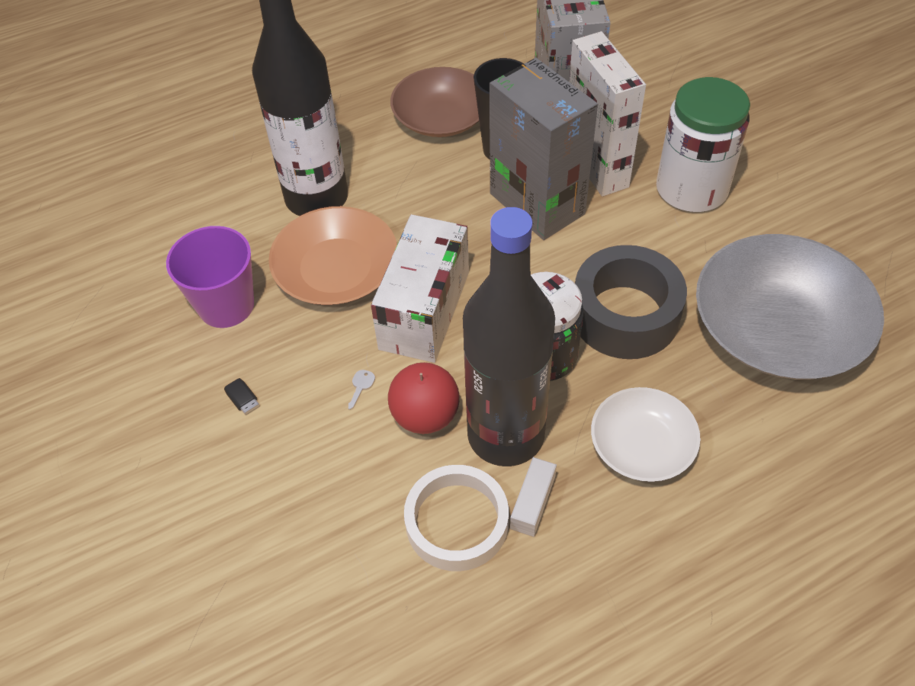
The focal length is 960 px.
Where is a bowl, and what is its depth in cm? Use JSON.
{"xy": [790, 306], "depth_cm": 100.9}
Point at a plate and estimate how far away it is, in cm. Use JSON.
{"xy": [332, 254], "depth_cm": 106.9}
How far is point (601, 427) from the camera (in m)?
0.922
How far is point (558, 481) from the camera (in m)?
0.903
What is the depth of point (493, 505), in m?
0.890
